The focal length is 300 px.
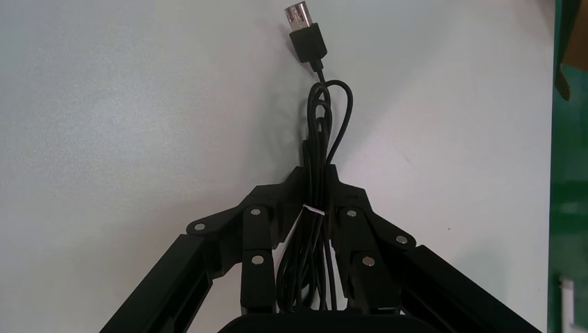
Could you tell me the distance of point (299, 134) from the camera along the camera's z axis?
204mm

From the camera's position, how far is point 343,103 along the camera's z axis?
21.6cm

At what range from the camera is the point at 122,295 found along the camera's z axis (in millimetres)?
164

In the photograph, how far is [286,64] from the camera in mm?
204

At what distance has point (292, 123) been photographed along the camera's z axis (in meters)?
0.203

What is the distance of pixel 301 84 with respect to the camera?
0.207 meters

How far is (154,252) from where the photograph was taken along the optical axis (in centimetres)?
17.2

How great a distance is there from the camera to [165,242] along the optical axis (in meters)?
0.174

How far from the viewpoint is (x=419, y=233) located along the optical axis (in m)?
0.233
